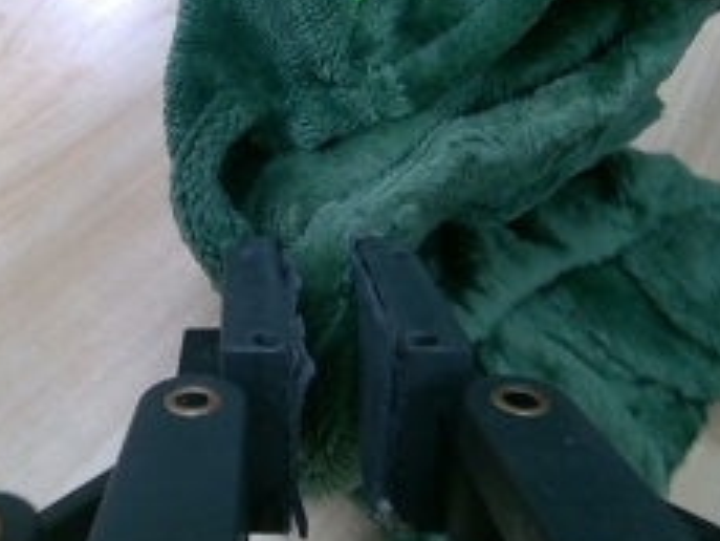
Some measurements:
the surface at (x=325, y=117) distance from viewpoint: 11.9 cm
the surface at (x=435, y=272) distance from viewpoint: 18.6 cm
the surface at (x=353, y=124) distance from viewpoint: 12.0 cm
the surface at (x=14, y=360) distance from viewpoint: 18.7 cm
